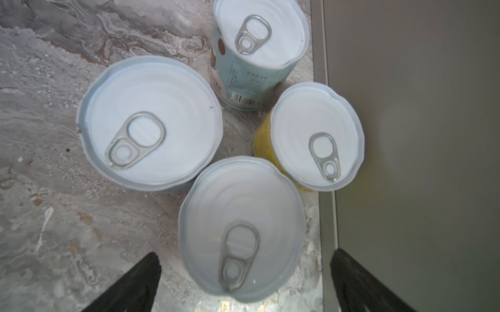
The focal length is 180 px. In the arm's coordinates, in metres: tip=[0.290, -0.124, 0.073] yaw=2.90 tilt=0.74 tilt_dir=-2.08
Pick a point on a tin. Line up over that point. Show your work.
Tin: at (150, 115)
Going straight down, the gripper lands at: (242, 260)
Offset right in the picture ≈ -0.054 m
Offset up in the picture ≈ 0.074 m
Picture right, in the arm's axes = (cos(yaw), sin(yaw)) = (cos(2.90), sin(2.90)) = (-0.971, 0.239)
Picture up, in the arm's axes = (-sin(yaw), cos(yaw)) = (-0.239, -0.971)
Move = offset right * picture right + offset up * picture up = -0.054 * (-0.971, 0.239) + 0.074 * (-0.239, -0.971) = (0.035, -0.085) m
New position = tip + move = (0.290, -0.124) + (0.035, -0.085) = (0.325, -0.209) m
Distance to move = sqrt(0.035^2 + (-0.085)^2) = 0.092 m
Lined up to begin with (within 0.02 m)? 0.092 >= 0.02, so no
